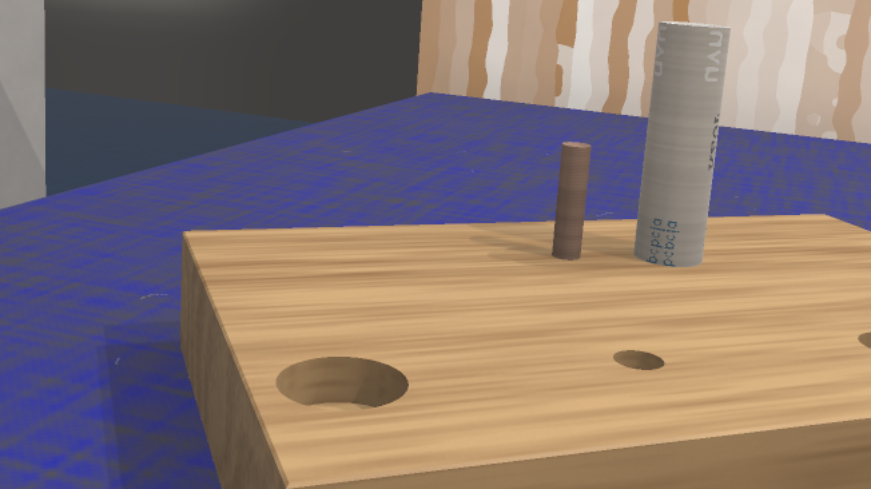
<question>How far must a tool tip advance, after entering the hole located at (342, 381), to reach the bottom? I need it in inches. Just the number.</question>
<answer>0.4</answer>
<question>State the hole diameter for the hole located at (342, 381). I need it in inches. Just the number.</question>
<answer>0.9</answer>
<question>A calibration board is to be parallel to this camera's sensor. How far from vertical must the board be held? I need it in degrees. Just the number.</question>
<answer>16</answer>
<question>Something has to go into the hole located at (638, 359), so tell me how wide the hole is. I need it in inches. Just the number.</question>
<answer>0.4</answer>
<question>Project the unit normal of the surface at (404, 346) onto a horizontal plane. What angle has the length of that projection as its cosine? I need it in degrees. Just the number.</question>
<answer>90</answer>
